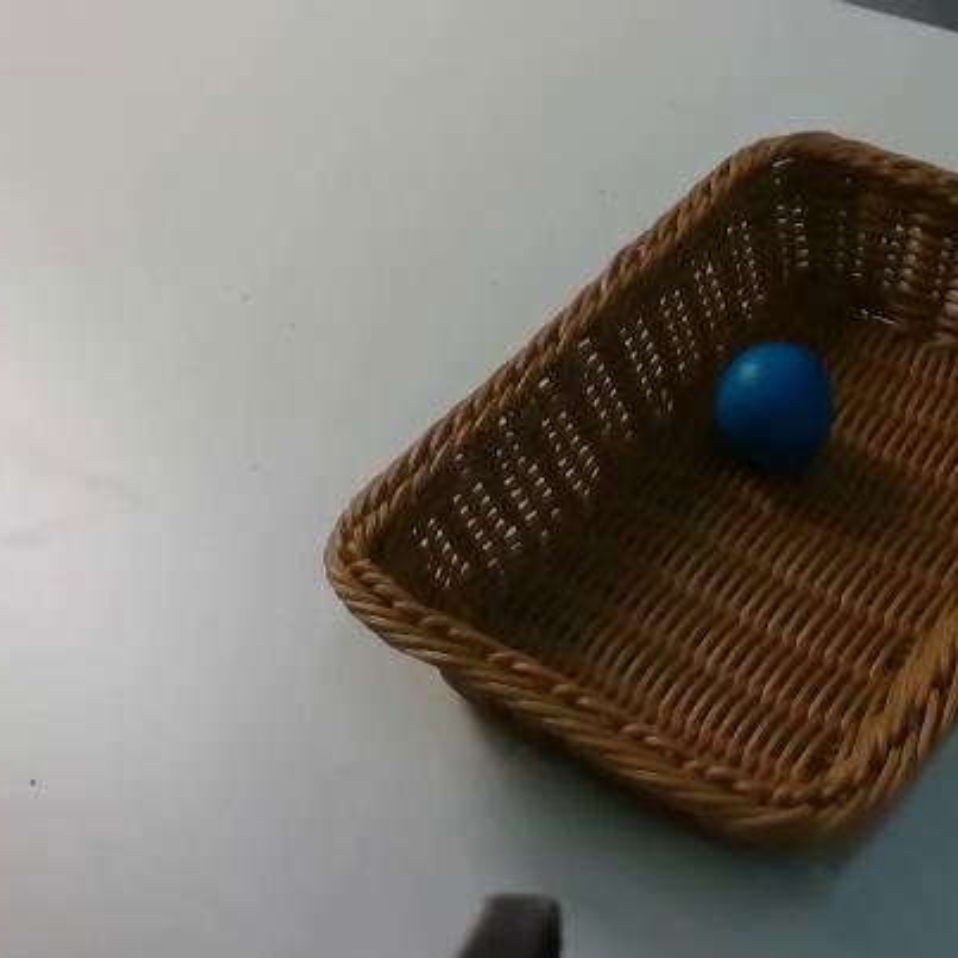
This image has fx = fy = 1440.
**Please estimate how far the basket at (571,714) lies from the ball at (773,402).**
I get 155 millimeters.

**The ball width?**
42 millimeters or so.

